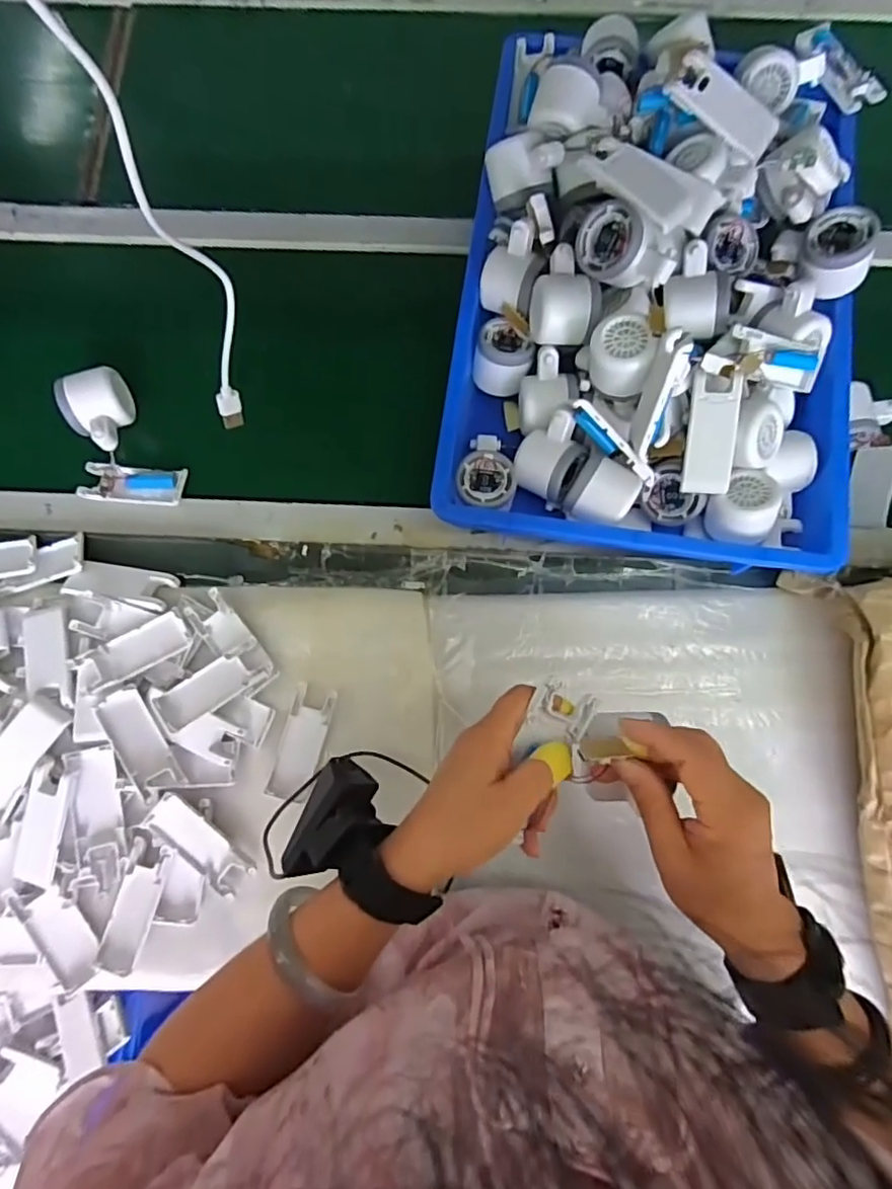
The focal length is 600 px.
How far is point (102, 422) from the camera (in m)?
0.570
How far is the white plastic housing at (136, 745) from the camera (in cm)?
53.4
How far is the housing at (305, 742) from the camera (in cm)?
55.0
